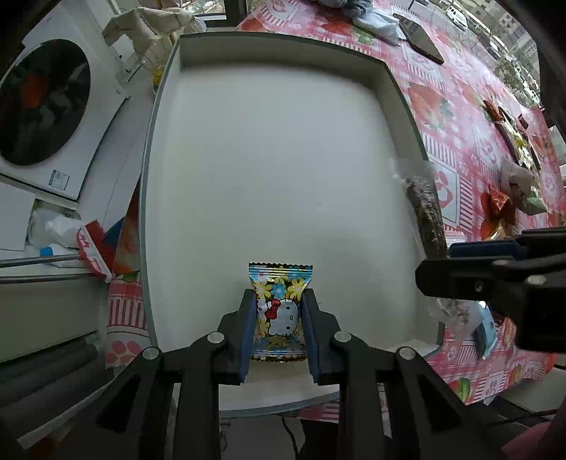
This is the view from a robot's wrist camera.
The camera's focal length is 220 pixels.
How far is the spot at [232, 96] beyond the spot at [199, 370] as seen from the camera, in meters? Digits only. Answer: 0.103
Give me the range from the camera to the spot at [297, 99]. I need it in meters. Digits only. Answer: 0.171
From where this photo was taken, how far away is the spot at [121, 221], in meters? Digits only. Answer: 0.657
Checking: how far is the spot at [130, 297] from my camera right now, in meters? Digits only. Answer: 0.142
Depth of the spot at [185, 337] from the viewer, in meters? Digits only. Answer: 0.146
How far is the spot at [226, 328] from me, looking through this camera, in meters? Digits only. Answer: 0.088
